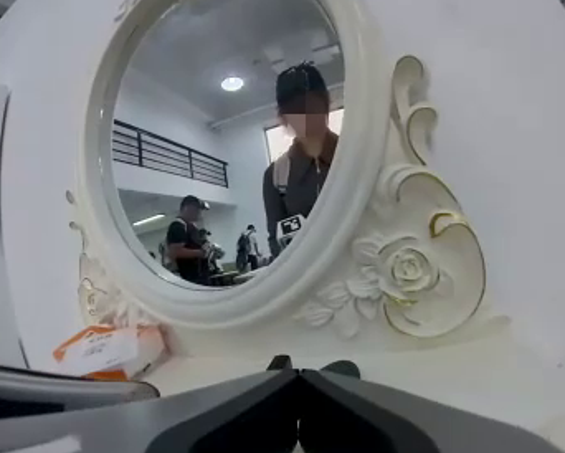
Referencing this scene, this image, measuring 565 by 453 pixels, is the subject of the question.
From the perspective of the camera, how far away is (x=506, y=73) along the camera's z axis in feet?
0.705

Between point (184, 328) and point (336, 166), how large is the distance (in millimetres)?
298

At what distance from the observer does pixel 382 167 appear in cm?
24.1

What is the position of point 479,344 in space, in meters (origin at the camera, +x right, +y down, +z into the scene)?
(0.211, 0.123, 0.203)

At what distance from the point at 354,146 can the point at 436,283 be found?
16.1 centimetres

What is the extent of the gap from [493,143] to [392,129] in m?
0.116

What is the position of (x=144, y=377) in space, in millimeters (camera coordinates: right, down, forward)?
(-189, 196, 279)

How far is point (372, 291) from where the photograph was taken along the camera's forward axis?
0.248 metres

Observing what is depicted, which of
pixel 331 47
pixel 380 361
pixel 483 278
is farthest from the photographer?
pixel 331 47

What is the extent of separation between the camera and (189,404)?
6.5 cm

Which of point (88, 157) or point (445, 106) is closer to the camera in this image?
point (445, 106)

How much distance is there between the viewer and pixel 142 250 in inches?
16.01

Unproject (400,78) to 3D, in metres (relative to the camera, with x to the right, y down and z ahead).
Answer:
(0.119, -0.157, 0.229)

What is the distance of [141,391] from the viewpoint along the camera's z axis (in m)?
0.099

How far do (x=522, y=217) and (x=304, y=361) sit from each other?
0.986 feet

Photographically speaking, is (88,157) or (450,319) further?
(88,157)

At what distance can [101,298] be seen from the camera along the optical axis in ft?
1.240

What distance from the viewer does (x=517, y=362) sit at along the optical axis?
15.4 centimetres

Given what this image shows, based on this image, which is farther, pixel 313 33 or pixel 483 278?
pixel 313 33

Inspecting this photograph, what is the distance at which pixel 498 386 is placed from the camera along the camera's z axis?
137 millimetres

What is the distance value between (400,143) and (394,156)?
0.016m

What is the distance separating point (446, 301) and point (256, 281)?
21.0cm

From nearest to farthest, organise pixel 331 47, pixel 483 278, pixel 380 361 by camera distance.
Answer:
1. pixel 483 278
2. pixel 380 361
3. pixel 331 47
